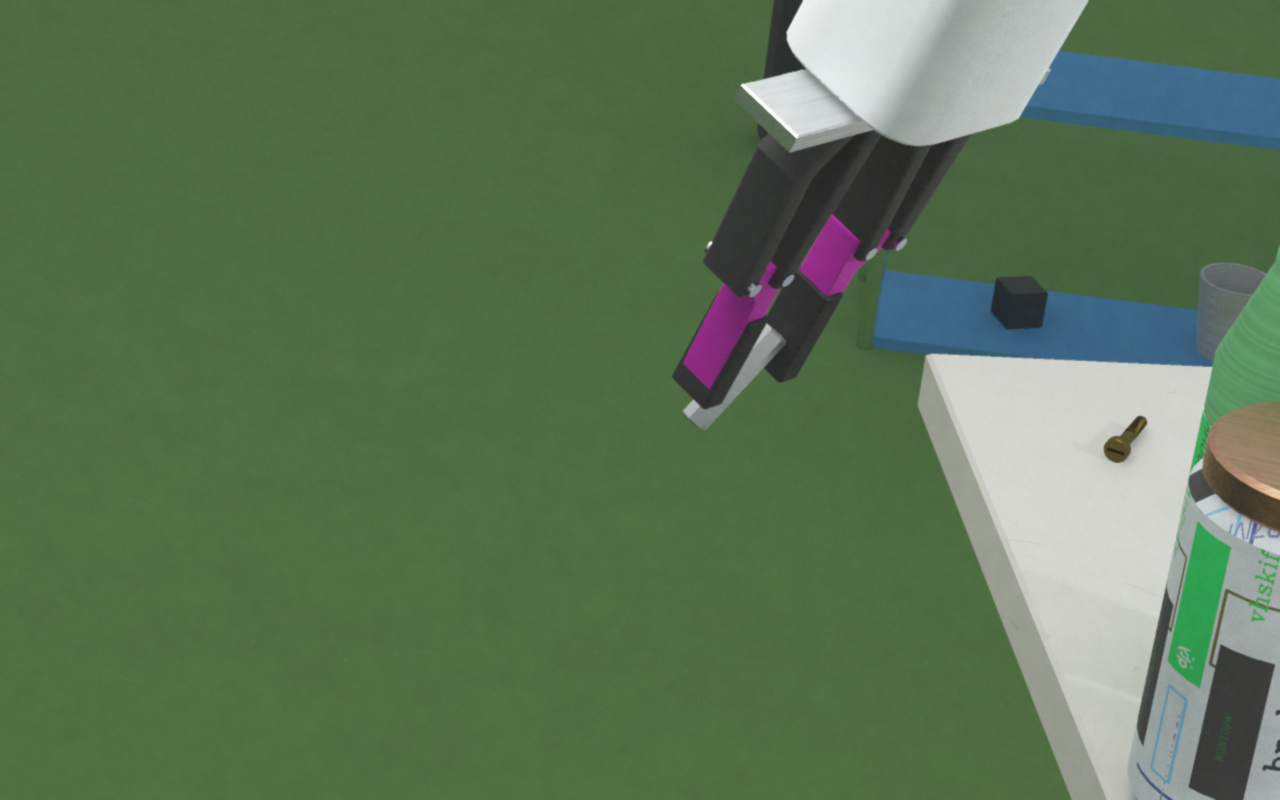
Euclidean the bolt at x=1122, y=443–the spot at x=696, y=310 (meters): 1.72
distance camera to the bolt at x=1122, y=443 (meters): 1.36
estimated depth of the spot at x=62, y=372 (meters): 2.81
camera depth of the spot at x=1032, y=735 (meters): 2.45
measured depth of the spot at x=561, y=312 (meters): 3.03
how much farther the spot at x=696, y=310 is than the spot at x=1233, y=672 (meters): 2.00
